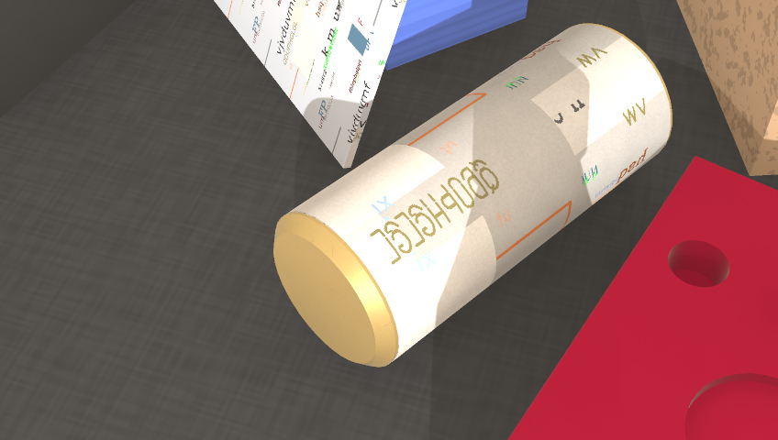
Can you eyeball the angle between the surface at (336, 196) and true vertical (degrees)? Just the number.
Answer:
66
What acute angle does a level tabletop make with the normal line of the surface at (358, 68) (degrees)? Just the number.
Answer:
18
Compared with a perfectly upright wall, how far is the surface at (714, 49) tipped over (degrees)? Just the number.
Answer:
0
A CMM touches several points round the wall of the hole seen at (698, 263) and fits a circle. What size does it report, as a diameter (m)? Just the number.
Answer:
0.02
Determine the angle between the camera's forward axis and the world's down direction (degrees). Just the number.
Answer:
41
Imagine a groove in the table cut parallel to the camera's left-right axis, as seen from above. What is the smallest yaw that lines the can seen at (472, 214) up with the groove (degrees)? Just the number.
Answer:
43
